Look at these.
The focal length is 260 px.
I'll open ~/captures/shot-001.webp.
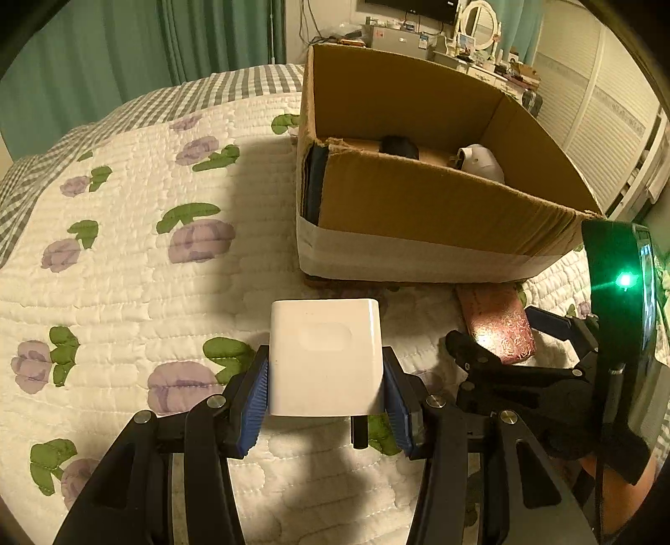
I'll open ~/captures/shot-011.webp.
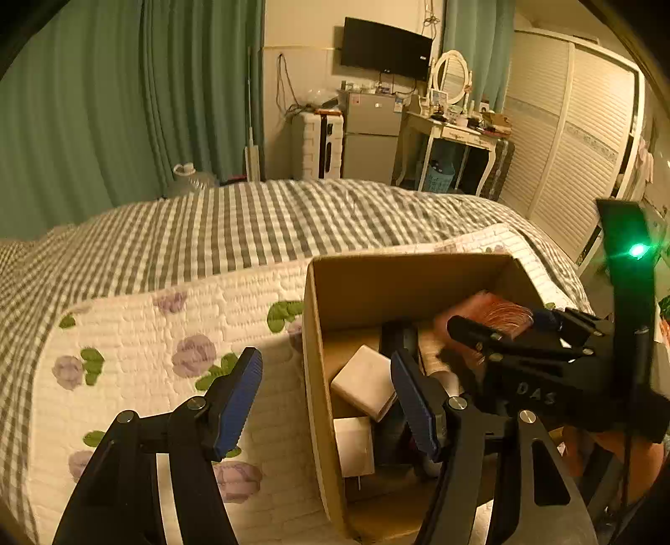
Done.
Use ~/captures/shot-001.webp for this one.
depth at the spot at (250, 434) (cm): 7.2
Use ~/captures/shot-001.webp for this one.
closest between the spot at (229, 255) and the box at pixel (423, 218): box at pixel (423, 218)
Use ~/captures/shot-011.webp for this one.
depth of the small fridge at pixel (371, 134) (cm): 152.4
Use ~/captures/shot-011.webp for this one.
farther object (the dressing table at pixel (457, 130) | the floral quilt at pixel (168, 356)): dressing table
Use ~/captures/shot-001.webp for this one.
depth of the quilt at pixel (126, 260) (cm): 14.9
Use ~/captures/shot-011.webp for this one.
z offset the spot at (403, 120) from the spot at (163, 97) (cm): 47.0
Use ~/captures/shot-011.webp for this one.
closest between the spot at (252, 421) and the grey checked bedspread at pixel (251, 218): spot at (252, 421)
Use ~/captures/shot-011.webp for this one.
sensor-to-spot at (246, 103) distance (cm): 153.5
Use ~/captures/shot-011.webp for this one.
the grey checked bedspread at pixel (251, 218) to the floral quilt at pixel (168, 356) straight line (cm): 21.0
